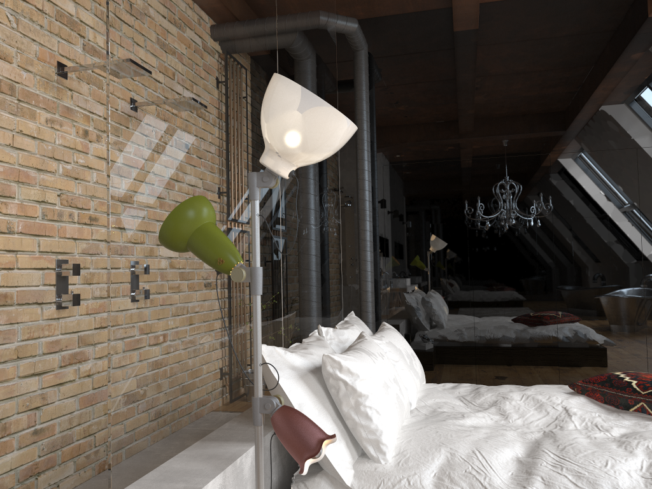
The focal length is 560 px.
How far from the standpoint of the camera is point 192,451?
1806 millimetres

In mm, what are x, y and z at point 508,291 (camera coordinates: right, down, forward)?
(1539, 400, 4765)

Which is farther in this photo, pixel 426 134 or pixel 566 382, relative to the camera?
pixel 426 134

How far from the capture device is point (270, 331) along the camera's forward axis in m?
2.64

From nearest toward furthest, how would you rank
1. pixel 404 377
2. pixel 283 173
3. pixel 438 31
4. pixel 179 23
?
pixel 283 173
pixel 179 23
pixel 404 377
pixel 438 31

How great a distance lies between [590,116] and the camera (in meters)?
4.67

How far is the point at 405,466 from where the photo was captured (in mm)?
1882

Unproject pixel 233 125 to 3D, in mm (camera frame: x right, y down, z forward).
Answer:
(-377, -486, 2300)

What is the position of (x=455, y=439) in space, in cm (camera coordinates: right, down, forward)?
(47, 71, 206)

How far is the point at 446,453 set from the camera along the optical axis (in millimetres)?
1960

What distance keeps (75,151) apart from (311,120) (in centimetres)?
203

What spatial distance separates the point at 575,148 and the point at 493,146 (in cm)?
65

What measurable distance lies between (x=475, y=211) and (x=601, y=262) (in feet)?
3.55

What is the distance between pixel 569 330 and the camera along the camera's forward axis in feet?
15.2

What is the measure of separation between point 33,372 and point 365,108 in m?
3.35

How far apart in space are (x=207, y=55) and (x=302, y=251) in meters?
1.38

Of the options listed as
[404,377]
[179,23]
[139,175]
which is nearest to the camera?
[139,175]

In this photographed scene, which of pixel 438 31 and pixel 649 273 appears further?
pixel 438 31

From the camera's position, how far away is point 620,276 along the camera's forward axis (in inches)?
180

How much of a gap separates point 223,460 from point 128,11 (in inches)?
52.7

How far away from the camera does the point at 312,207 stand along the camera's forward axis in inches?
136

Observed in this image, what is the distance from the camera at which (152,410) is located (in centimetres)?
164

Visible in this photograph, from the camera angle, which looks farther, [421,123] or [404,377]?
[421,123]
